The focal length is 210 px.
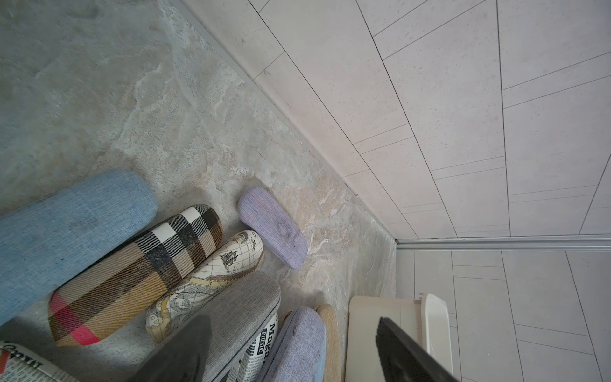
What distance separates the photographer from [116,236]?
0.192 meters

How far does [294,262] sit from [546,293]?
0.731m

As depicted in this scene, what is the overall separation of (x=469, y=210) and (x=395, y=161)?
0.949 feet

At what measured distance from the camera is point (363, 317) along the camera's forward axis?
483 millimetres

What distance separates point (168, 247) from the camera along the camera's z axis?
0.713ft

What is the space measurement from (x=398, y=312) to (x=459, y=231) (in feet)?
1.439

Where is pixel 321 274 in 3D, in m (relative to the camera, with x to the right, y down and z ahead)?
(0.052, 0.149, 0.454)

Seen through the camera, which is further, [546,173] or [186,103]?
[546,173]

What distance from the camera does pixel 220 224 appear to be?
27.4 cm

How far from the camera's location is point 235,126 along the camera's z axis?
1.119 ft

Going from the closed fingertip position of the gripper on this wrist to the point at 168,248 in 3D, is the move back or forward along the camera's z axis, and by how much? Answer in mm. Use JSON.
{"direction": "forward", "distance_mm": 123}

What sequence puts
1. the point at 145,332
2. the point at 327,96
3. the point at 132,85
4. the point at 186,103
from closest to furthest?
the point at 145,332 < the point at 132,85 < the point at 186,103 < the point at 327,96

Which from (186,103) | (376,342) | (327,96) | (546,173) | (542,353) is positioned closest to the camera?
(376,342)

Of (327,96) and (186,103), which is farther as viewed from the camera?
(327,96)

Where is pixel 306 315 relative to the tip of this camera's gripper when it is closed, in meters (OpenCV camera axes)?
(0.013, 0.093, 0.188)

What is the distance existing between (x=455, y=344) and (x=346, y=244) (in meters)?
0.478

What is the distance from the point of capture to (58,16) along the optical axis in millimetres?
207

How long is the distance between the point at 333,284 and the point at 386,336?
421mm

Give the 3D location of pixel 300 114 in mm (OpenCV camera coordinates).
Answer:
(7, -172, 453)

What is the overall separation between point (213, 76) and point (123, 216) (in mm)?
231

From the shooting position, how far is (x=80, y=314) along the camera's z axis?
16.9cm

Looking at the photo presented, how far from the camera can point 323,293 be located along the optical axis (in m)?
0.450

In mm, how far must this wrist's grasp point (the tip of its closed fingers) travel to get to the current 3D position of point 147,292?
181

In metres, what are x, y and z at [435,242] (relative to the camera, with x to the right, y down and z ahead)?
(0.508, 0.145, 0.779)

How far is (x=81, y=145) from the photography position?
20.6 centimetres

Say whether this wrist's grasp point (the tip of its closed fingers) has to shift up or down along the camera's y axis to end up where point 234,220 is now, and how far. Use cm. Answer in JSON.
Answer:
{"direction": "up", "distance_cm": 2.3}
